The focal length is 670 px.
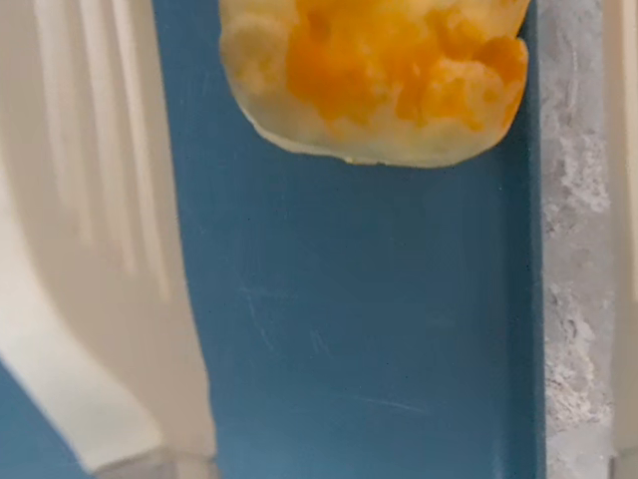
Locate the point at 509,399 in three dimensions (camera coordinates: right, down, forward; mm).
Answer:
(47, 37, 157)

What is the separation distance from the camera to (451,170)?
0.159m

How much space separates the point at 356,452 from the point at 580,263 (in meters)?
0.072

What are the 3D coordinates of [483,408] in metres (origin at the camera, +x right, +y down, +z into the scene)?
(0.041, 0.040, 0.158)

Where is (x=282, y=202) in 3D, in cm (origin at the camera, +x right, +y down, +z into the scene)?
(-0.7, -0.7, 15.7)

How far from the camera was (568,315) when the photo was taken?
16.5 centimetres

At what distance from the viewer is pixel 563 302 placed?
0.165m

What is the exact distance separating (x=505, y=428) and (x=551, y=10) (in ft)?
0.318

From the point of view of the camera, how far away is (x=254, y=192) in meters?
0.157

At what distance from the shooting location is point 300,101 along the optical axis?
11.7 cm

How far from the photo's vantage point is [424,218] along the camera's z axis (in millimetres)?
159

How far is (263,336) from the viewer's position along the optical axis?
0.156 m

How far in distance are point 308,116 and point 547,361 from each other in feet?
0.293

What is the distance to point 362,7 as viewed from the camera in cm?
11.7

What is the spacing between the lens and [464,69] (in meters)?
0.121
